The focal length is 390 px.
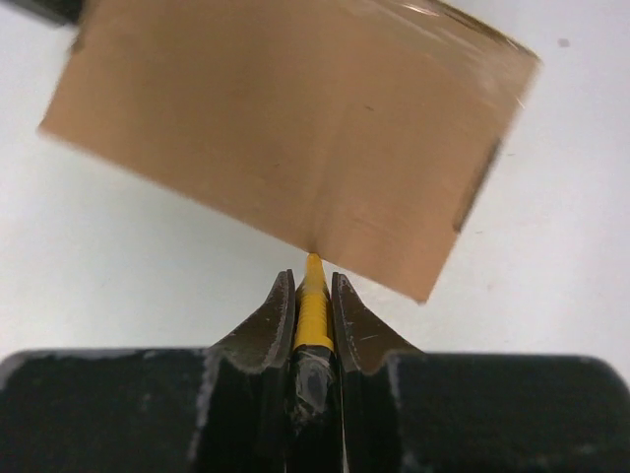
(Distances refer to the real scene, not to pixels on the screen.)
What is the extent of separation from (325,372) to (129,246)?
179mm

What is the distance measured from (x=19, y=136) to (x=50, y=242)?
0.197 ft

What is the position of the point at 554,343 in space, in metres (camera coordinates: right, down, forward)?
(0.150, 0.068, 0.238)

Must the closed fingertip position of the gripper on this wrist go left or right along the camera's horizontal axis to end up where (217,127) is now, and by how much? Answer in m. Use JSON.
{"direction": "left", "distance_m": 0.046}

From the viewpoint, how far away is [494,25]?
0.708 ft

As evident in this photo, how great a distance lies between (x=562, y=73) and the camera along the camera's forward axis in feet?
0.72

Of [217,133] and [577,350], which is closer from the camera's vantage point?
[217,133]

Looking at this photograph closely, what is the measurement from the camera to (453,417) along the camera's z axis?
0.102 feet

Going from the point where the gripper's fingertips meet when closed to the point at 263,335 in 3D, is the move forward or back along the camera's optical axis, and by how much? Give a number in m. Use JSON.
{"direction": "back", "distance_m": 0.062}

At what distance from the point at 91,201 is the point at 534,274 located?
26.3cm

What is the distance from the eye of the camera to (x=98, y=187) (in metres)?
0.22

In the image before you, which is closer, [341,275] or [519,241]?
[341,275]

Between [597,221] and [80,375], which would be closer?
[80,375]

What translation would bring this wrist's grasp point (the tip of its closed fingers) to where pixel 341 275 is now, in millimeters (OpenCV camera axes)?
(10, -3, -11)

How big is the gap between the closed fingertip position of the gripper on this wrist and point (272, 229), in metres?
0.06

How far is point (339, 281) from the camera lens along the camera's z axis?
0.13 m

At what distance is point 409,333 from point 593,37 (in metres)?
0.20

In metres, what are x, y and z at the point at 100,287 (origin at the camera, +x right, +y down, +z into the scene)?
(-0.123, 0.030, 0.221)

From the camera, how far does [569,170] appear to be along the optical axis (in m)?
0.23

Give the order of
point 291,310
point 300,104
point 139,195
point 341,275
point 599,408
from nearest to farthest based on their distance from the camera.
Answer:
point 599,408
point 291,310
point 341,275
point 300,104
point 139,195

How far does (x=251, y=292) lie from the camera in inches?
8.89

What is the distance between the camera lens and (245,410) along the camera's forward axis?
0.05 meters

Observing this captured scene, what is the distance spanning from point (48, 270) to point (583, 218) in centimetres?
31.6

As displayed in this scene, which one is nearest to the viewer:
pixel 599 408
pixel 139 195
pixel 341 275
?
pixel 599 408

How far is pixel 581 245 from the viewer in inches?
9.14

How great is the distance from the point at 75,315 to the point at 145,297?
4.1cm

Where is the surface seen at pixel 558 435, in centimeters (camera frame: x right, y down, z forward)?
(1.9, 1.6, 3.0)
